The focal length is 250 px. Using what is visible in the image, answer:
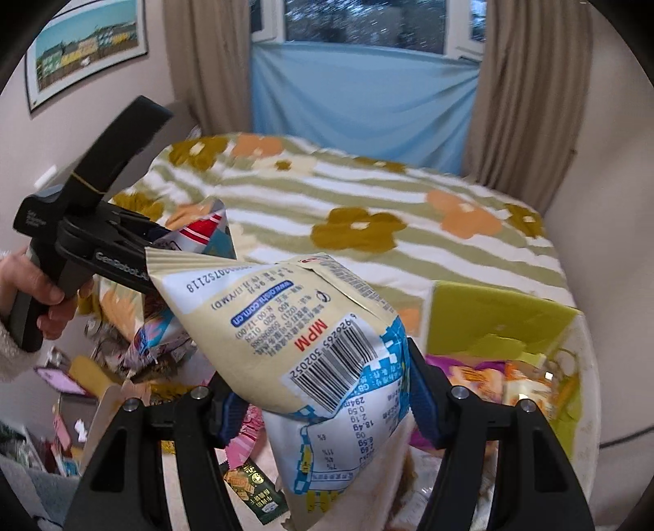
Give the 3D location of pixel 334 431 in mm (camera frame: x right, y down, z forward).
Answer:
(2, 51, 73)

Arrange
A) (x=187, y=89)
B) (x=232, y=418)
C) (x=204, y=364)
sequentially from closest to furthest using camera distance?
(x=232, y=418), (x=204, y=364), (x=187, y=89)

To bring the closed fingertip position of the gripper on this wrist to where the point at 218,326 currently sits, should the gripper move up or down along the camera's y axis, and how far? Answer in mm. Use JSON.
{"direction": "up", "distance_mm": 22}

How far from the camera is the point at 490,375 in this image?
225 millimetres

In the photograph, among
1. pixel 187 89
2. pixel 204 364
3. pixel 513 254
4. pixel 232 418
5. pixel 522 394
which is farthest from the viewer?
pixel 187 89

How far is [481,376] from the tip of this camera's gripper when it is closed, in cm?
20.3

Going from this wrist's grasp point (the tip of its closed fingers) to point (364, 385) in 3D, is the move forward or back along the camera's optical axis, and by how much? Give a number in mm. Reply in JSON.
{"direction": "back", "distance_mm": 49}

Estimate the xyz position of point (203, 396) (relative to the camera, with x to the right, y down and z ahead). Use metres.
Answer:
(-0.040, 0.038, 0.068)

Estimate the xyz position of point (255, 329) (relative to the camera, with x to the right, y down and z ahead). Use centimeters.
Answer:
(-2.2, 1.6, 7.3)

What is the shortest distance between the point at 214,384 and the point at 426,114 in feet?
4.693

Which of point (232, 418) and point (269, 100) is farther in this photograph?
point (269, 100)

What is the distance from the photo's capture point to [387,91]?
101.1 cm

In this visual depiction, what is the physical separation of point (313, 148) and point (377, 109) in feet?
1.362

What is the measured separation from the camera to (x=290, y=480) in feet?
0.233

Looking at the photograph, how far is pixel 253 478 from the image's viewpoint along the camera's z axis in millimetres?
213

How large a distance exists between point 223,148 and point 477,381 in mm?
1259

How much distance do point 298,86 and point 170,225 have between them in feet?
3.351

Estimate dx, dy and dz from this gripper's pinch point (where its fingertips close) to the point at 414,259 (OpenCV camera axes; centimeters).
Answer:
(24.0, -9.1, 54.3)

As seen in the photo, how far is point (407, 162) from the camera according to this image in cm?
128.0

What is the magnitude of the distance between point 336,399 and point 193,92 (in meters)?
1.686

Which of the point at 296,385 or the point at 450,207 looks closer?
the point at 296,385

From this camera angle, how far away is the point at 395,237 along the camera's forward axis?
723 millimetres

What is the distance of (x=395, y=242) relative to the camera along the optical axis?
0.710 meters

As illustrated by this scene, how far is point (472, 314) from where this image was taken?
26.5 centimetres

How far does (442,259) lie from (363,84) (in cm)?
103.0

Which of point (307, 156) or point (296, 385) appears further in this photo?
point (307, 156)

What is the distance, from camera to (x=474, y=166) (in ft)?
3.353
